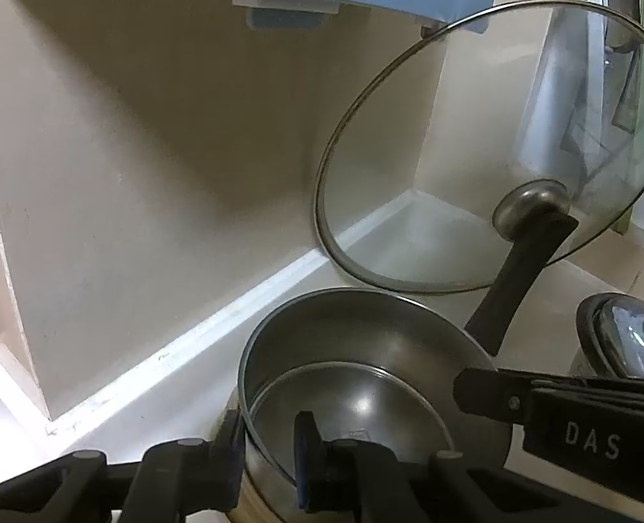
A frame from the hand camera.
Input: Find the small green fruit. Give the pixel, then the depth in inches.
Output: not in the image
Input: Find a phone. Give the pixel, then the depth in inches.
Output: phone not visible
Input: Find the pale countertop. Give the pixel, then the depth in inches.
Output: <133, 405>, 9in
